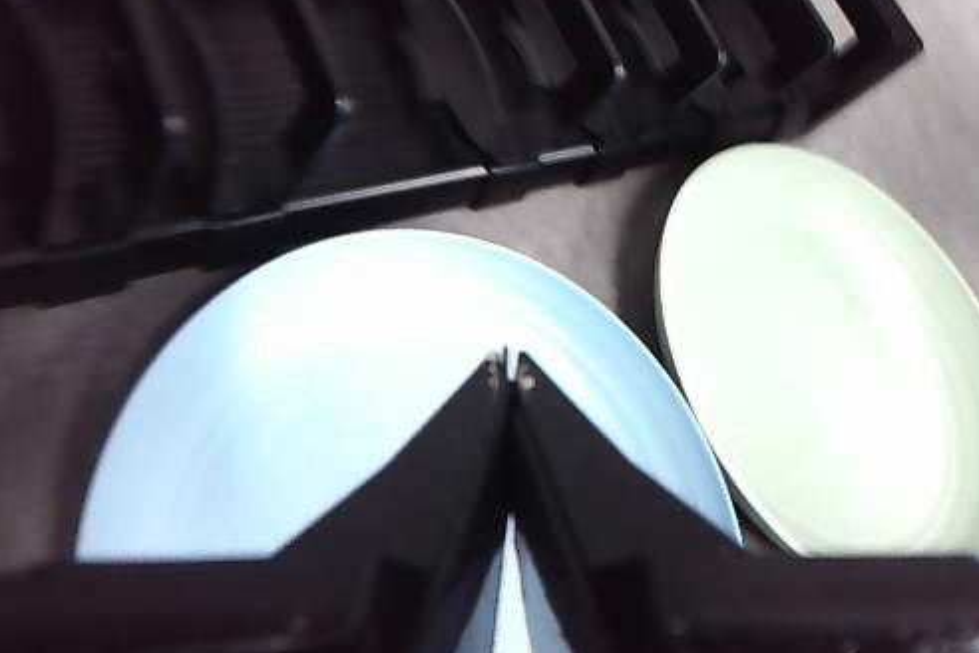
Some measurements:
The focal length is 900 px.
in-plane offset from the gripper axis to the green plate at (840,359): right by 149 millimeters, then down by 138 millimeters
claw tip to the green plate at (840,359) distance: 316 millimeters
